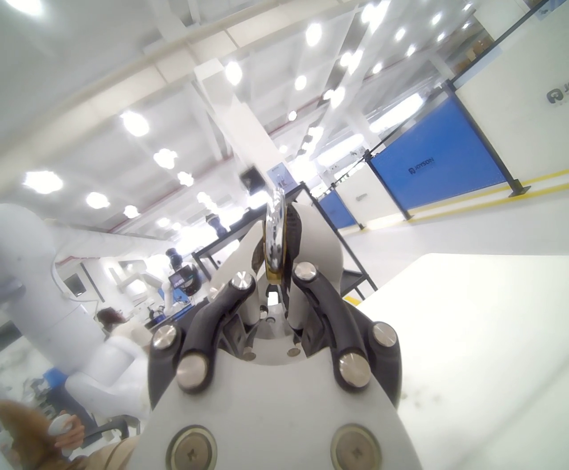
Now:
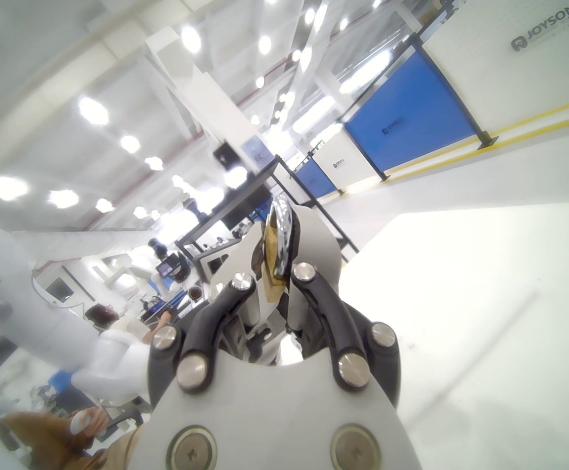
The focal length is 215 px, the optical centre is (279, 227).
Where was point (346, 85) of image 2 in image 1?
[374, 125]
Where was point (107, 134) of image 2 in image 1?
[146, 147]
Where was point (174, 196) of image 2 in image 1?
[197, 211]
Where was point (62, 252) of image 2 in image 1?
[84, 250]
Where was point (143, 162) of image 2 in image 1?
[174, 176]
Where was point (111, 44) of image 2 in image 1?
[162, 69]
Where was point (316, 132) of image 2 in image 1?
[341, 166]
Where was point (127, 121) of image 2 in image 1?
[165, 138]
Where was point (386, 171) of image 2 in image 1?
[410, 210]
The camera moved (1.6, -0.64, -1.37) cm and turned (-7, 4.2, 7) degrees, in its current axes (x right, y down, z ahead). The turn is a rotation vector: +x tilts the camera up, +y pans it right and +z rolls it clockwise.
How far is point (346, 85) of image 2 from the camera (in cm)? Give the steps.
Match in image 1: (374, 125)
Lens distortion: small
Without the rotation = (374, 125) rotated by (7, -4.2, -7) degrees = (347, 84)
Shift in x = 347 - 346 = 1 px, too small to triangulate
Estimated depth ≈ 517.6 cm
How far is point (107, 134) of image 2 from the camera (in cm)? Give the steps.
Match in image 1: (146, 147)
Lens distortion: too large to triangulate
Estimated depth ≈ 333.1 cm
